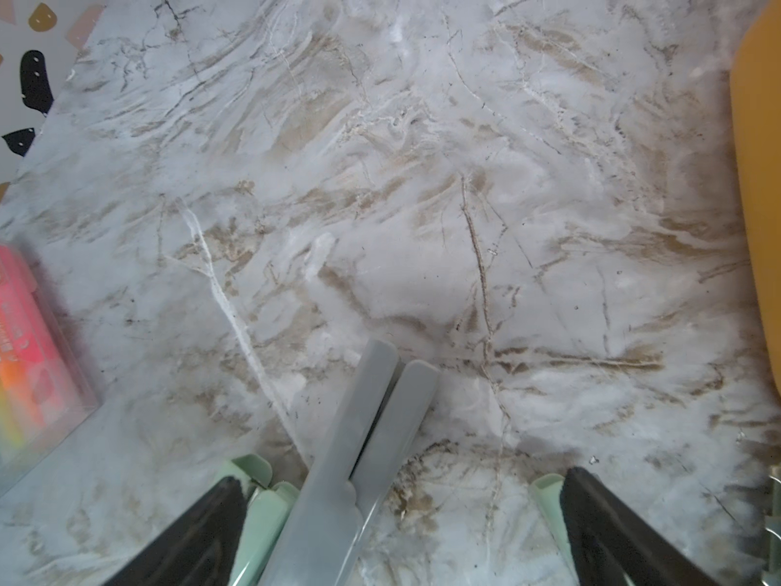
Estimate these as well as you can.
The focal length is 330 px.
Am I, at my fingertips, closer than 14 cm to the box at column 12, row 397? (yes/no) Answer: No.
